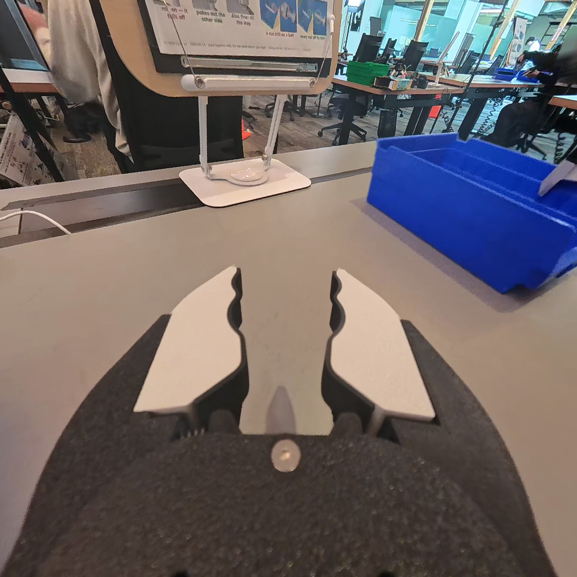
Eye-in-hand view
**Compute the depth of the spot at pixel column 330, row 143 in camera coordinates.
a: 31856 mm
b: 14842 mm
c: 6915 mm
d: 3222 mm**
d

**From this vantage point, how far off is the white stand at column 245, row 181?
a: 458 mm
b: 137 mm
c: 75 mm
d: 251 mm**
a

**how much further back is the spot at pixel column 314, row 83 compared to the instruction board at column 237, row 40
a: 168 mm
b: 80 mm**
b

